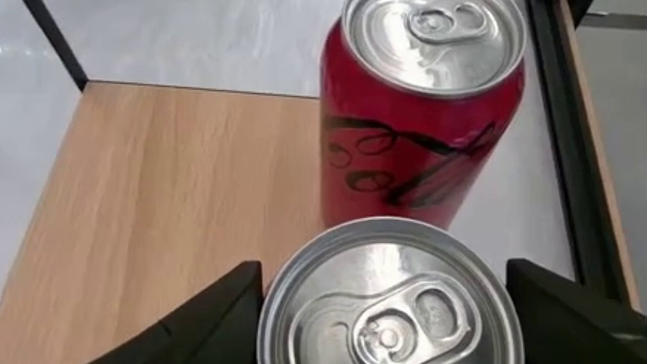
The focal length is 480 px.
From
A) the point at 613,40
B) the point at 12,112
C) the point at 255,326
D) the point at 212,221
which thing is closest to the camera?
the point at 255,326

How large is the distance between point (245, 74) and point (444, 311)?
0.299m

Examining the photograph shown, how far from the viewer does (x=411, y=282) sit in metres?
0.102

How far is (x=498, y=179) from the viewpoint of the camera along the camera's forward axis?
32.0 cm

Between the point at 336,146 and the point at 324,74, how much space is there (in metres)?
0.025

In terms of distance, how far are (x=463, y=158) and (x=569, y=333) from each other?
80 millimetres

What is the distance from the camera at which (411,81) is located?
13.5 cm

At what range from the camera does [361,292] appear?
0.330ft

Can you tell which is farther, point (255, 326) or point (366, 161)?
point (366, 161)

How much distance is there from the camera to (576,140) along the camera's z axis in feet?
1.076

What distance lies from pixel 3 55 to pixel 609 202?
0.440 m

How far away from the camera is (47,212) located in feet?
0.817

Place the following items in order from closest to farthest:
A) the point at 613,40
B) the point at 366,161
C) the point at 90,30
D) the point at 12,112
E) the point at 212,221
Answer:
1. the point at 366,161
2. the point at 212,221
3. the point at 12,112
4. the point at 90,30
5. the point at 613,40

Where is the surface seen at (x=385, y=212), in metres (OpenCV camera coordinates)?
(0.023, 0.012, 0.179)

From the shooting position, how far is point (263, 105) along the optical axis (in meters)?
0.291

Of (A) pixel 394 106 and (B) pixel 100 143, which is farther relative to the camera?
(B) pixel 100 143

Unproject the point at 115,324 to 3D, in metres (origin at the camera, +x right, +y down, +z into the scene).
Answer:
(-0.097, 0.067, 0.222)

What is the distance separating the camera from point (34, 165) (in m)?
0.318

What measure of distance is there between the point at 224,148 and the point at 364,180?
0.427 feet

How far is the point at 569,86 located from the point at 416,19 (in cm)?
25.7

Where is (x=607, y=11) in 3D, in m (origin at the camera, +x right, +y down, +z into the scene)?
(0.900, -0.539, 1.502)

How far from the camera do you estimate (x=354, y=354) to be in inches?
3.68
